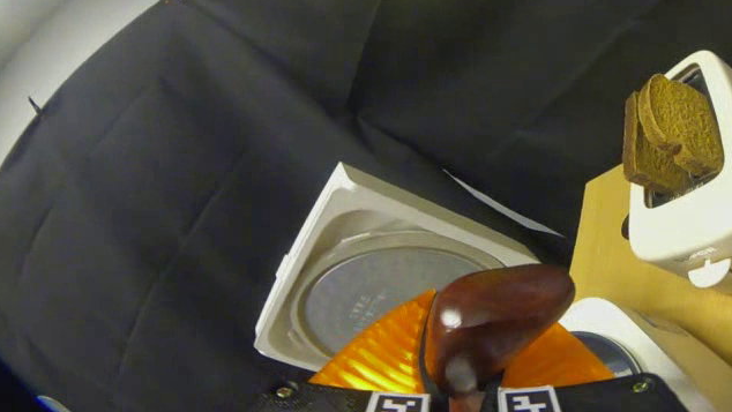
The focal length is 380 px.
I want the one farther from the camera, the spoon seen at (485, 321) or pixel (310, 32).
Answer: pixel (310, 32)
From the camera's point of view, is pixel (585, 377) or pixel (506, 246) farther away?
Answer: pixel (506, 246)
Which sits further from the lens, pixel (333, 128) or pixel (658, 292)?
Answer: pixel (333, 128)
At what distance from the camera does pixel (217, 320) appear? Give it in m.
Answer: 0.845 metres
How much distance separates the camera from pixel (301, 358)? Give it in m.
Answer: 0.315 metres
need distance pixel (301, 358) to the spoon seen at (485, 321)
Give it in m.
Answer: 0.285 metres
